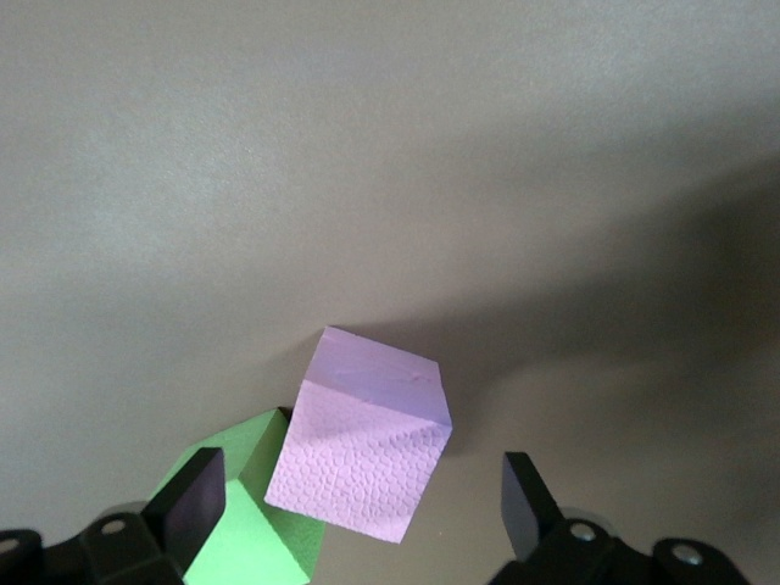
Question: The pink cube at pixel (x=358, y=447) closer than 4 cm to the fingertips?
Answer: yes

